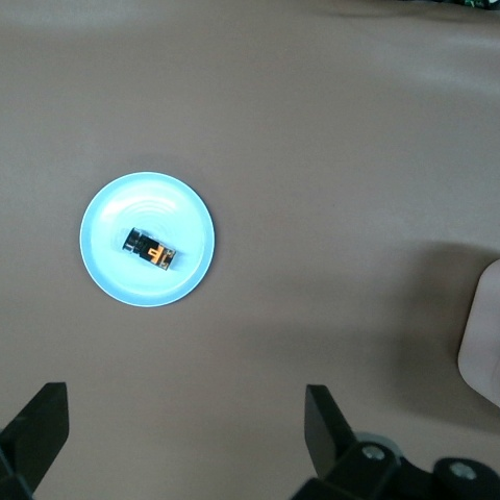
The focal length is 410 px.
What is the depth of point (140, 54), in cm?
56.3
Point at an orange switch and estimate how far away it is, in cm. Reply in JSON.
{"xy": [151, 250], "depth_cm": 53.7}
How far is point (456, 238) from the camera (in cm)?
57.0
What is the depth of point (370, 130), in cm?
56.5
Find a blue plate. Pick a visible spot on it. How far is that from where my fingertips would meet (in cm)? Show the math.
Where the fingertips would meet: at (186, 407), depth: about 16.4 cm
Blue plate: at (99, 256), depth: about 57.4 cm
Ahead = object depth - fingertip depth = 57.4 - 16.4 = 41.0 cm
Right of the fingertips: about -14.9 cm
Down from the fingertips: about -5.9 cm
Straight-line distance = sqrt(ahead^2 + right^2 + down^2) = sqrt(41.0^2 + (-14.9)^2 + (-5.9)^2) = 44.0 cm
